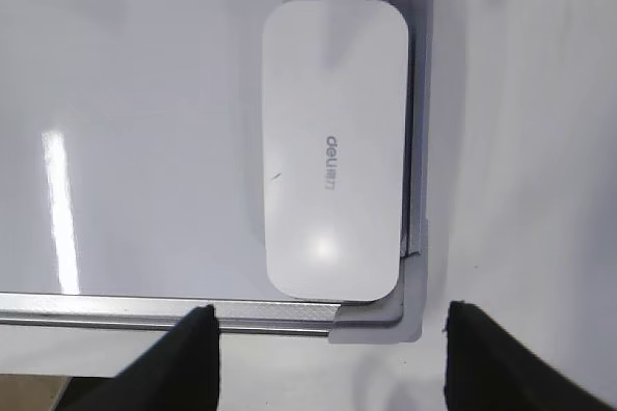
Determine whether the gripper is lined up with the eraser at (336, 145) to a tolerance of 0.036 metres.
yep
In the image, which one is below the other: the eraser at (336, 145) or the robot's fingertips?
the robot's fingertips
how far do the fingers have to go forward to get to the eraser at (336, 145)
11.3 centimetres
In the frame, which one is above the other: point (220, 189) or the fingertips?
point (220, 189)
